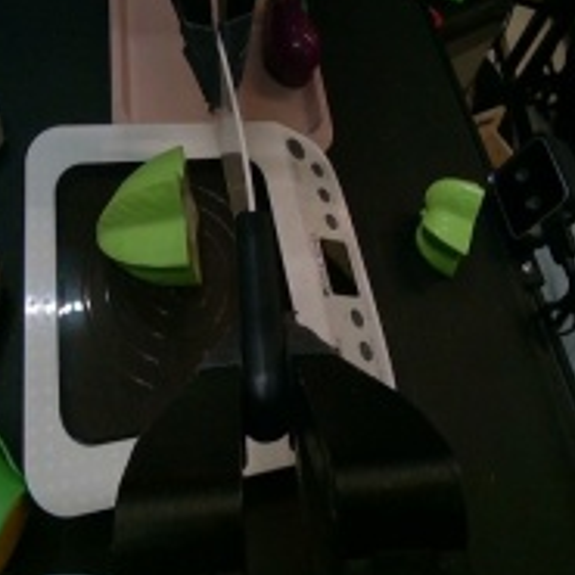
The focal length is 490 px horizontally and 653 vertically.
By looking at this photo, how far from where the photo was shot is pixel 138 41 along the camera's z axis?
322 mm

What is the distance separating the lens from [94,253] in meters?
0.228

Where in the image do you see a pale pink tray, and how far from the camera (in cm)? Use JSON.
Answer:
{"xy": [160, 20], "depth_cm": 33.7}

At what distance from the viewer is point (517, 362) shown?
31.3cm

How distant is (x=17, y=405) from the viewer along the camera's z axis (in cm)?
22.1

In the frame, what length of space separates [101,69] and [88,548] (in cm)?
22.0

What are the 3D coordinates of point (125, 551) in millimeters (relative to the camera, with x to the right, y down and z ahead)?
(-23, 28, 69)

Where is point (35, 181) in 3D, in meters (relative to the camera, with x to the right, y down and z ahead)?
(-0.124, -0.039, 0.230)

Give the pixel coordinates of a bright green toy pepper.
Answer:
[160,212]

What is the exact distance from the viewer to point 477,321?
0.316 m

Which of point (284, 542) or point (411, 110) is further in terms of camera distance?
point (411, 110)

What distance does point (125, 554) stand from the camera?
6.9 cm

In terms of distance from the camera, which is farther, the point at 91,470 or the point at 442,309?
the point at 442,309

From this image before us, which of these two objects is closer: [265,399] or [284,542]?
[265,399]

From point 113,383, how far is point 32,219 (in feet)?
0.240

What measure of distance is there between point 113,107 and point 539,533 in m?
0.304

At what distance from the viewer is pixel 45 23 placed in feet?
1.015

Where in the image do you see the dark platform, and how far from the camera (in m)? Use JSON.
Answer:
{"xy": [76, 331], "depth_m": 0.212}

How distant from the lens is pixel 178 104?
0.312 meters

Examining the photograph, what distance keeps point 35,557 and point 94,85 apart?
8.28 inches
